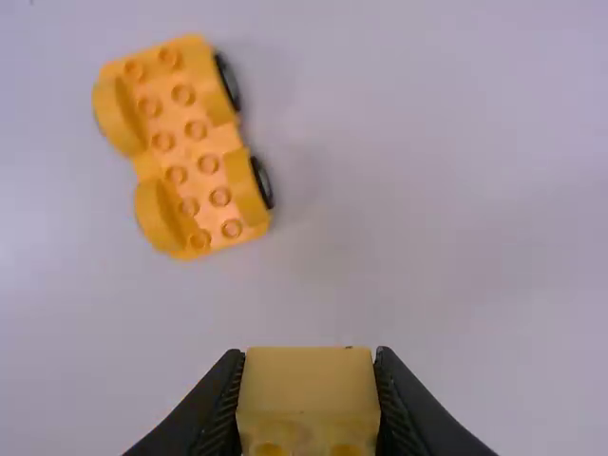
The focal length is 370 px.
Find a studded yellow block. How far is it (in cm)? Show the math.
Location: (307, 399)
Opposite edges: (238, 401), (377, 401)
Span in pixels = 377 - 238 = 139 px
True span ≈ 3.0 cm
Distance = focal length · true span / span in pixels = 370 · 3.0 / 139 = 8.0 cm
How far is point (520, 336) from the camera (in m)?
0.208
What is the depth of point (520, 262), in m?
0.201
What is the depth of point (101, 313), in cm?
20.5
